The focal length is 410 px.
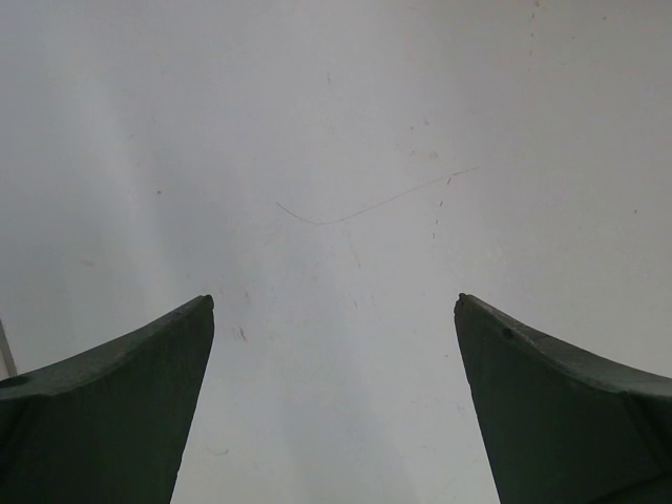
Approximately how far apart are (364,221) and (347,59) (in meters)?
0.131

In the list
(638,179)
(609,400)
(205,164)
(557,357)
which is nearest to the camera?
(609,400)

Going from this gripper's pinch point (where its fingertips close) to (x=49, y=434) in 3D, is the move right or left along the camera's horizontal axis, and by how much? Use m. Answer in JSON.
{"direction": "left", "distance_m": 0.045}

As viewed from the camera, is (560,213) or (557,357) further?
(560,213)

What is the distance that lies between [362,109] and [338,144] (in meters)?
0.034

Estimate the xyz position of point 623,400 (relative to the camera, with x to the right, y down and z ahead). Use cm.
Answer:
(4.2, 2.2, 6.1)

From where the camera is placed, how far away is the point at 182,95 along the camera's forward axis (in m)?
0.322

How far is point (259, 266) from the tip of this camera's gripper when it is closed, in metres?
0.186

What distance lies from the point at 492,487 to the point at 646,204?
0.270 meters

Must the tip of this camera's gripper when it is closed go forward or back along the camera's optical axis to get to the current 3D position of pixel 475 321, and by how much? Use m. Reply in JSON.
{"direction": "back", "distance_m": 0.022}

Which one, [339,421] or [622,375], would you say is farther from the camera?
[339,421]

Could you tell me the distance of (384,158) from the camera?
331 mm

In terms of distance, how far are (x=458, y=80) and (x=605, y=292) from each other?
0.215 m

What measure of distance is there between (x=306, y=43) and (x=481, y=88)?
14.8 centimetres

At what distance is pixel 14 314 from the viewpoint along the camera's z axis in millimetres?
315

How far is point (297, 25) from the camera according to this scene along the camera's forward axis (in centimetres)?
32.7

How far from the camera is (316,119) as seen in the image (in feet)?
1.075

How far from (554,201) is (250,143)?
25.4cm

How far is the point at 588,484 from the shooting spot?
74 mm

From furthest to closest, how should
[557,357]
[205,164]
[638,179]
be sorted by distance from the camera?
[638,179], [205,164], [557,357]

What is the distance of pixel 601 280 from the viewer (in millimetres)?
341

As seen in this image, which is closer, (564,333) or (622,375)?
(622,375)

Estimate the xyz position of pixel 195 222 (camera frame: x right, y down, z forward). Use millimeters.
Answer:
(-113, -26, 322)

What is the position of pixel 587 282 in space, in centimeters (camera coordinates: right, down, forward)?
(20.7, 2.3, 34.1)

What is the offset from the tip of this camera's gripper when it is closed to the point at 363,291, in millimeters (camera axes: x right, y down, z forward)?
(21, 11, 180)

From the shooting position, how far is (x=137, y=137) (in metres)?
0.320

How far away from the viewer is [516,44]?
13.29 inches
